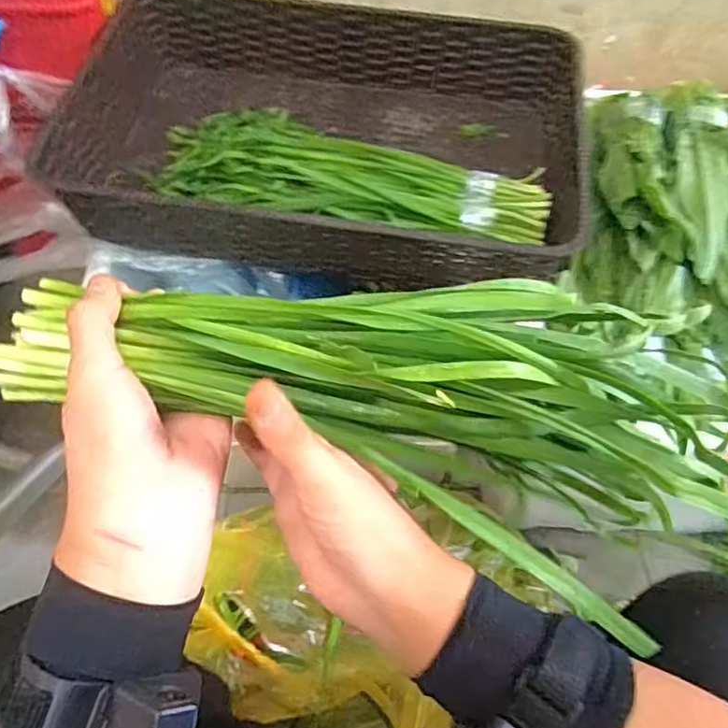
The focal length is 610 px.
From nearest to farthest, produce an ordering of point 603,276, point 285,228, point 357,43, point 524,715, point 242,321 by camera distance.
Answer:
point 524,715 → point 242,321 → point 285,228 → point 603,276 → point 357,43

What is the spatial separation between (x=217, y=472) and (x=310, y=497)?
1.93 inches

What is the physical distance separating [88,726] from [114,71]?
732mm

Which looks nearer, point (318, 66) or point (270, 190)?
point (270, 190)

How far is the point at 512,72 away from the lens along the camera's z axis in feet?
2.666

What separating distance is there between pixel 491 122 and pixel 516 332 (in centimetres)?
60.9

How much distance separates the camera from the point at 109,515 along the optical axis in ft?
0.860

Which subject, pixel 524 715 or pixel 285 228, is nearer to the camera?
pixel 524 715

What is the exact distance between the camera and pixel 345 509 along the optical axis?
0.913 ft

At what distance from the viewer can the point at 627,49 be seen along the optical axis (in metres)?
0.926

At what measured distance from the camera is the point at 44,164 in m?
0.662

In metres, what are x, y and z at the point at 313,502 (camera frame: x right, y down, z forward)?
(-0.023, 0.064, 0.279)

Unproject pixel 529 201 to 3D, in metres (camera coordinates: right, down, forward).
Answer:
(0.187, -0.183, 0.698)

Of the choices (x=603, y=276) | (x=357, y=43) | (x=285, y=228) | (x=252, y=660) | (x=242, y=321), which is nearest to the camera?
(x=242, y=321)

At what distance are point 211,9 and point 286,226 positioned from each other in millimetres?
355

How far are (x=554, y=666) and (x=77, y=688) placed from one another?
0.663ft

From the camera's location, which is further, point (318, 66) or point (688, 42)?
point (688, 42)

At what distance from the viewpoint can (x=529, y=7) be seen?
851mm

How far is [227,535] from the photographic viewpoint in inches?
24.66

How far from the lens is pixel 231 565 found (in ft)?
2.026

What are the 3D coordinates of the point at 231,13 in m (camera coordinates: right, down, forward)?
(-0.169, -0.445, 0.799)

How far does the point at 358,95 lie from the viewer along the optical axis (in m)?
0.842

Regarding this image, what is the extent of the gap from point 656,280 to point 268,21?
58.4 cm
